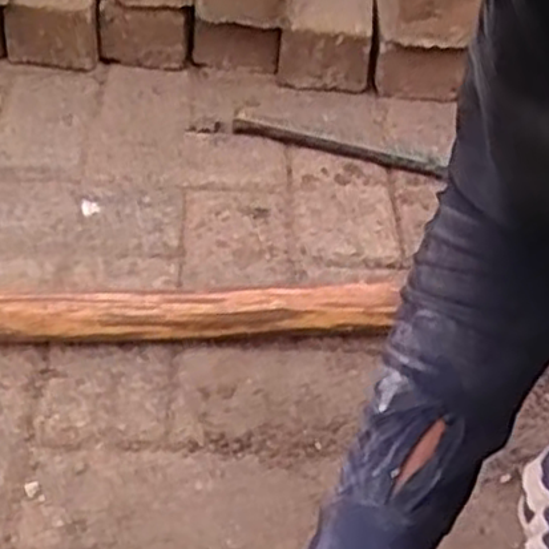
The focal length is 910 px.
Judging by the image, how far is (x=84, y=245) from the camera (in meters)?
0.858

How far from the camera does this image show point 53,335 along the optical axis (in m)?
0.740

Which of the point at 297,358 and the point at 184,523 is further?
the point at 297,358

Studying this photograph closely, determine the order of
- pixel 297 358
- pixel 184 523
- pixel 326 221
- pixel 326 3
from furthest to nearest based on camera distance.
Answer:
pixel 326 3
pixel 326 221
pixel 297 358
pixel 184 523

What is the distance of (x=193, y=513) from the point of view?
2.141 ft

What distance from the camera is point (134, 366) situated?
750 millimetres

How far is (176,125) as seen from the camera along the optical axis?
3.350 ft

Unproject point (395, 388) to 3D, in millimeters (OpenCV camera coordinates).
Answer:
(56, 53, 423)

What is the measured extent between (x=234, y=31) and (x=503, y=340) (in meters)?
0.720

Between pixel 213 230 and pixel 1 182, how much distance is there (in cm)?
22.8

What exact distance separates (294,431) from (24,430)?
21.0 centimetres

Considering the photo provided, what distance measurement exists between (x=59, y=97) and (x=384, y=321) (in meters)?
0.510

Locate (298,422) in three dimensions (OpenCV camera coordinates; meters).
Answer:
(0.019, 0.117, 0.722)

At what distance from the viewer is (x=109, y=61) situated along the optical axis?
1.097 metres

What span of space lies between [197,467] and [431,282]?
315mm

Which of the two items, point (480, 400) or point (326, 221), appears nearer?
point (480, 400)

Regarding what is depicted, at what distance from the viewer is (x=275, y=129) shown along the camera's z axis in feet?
3.281

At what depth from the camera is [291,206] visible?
924 millimetres

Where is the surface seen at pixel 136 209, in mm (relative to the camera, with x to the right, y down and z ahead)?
(-139, -65, 902)

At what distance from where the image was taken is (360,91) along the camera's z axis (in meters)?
1.089

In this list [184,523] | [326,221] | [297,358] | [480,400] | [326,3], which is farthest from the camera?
[326,3]

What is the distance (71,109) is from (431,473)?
2.487ft

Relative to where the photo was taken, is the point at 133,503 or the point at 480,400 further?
the point at 133,503
